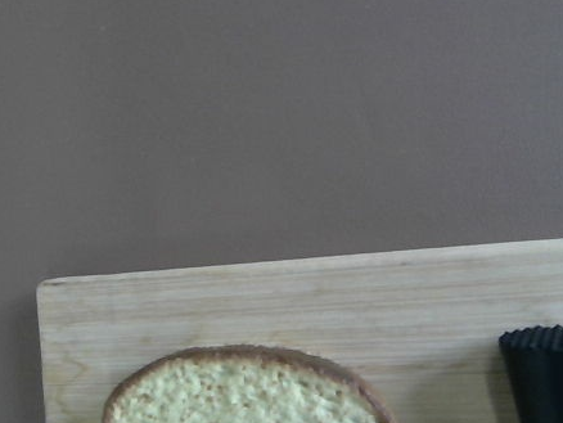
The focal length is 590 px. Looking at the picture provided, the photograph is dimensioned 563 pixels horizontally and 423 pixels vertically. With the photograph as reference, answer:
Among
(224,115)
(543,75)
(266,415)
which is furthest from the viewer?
(224,115)

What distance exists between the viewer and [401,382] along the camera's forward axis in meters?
0.205

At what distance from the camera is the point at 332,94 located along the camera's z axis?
23.2 cm

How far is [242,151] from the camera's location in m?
0.238

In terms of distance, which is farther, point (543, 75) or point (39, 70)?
point (39, 70)

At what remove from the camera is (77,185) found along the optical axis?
0.823 feet

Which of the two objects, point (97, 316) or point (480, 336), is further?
point (97, 316)

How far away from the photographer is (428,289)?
205 mm

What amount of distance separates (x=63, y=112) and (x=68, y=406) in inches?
4.79

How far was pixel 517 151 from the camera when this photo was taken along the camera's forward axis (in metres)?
0.218

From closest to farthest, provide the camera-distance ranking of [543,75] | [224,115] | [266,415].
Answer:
[266,415] → [543,75] → [224,115]

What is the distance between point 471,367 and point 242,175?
109mm

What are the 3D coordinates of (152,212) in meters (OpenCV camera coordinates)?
(-0.053, 0.001, 0.244)

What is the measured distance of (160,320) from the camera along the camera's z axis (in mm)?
222

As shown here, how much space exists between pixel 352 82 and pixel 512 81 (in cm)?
5.8

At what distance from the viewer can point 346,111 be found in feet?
0.756

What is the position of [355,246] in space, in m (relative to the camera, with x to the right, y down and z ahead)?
(0.028, 0.013, 0.227)

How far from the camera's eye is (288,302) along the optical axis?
213 mm

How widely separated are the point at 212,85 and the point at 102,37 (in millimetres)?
55

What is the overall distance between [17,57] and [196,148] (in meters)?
0.094

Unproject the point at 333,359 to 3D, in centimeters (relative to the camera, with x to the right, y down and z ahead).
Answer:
(1.8, 5.2, 20.9)

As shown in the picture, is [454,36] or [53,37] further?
[53,37]

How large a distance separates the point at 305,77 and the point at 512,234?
9.7cm
